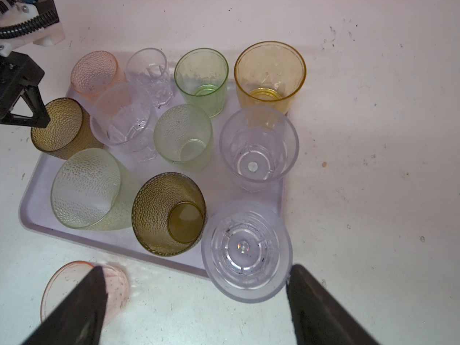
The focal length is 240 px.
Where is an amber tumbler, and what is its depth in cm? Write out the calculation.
Location: (65, 136)
Edge pixels: (33, 144), (89, 118)
Size in pixels = sqrt((89 - 33)^2 + (144 - 118)^2) = 62 px
Physical size: about 8.0 cm
Distance from the camera = focal length * physical size / size in pixels = 240 * 8.0 / 62 = 31.0 cm
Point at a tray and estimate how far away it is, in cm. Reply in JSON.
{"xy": [48, 225], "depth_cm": 36.6}
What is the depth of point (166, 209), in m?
0.327
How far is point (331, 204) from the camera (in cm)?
31.4
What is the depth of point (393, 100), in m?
0.350
